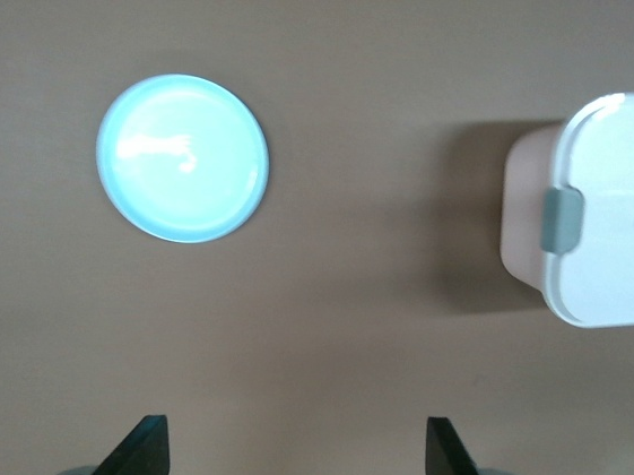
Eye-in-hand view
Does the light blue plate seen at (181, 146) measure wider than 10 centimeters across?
Yes
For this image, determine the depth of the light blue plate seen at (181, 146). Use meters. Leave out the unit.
0.506
